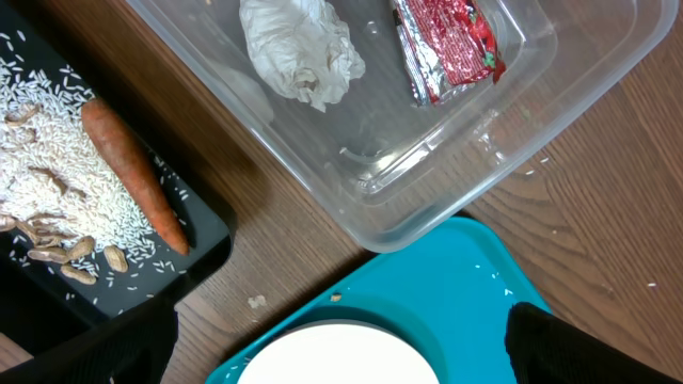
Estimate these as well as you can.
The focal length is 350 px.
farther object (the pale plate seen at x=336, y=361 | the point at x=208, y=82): The pale plate seen at x=336, y=361.
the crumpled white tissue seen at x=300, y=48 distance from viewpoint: 209 mm.
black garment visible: No.
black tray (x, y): x=204, y=228
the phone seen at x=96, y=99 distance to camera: No phone in view.
